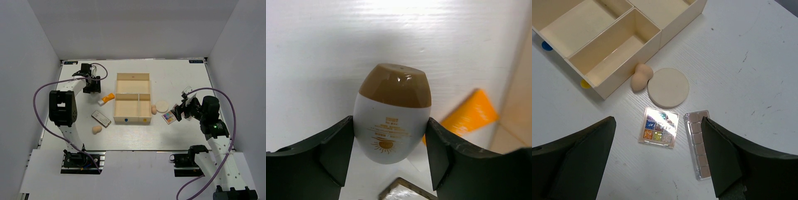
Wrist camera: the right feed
Compared with the jaws, the long brown palette at (698, 144) is off to the right.
Laterally, the round puff at (668, 87) lies away from the gripper tips by 1.2 centimeters to the right.
Measured at the fingertips, my distance to the beige sponge at (641, 77) is 19.3 centimeters.
The along-axis distance from the fingertips to the multicoloured palette at (658, 127) works out to 8.7 centimeters.
The forward offset of the round puff at (668, 87) from the gripper's fingertips along the gripper's pointing direction is 16.3 centimeters.
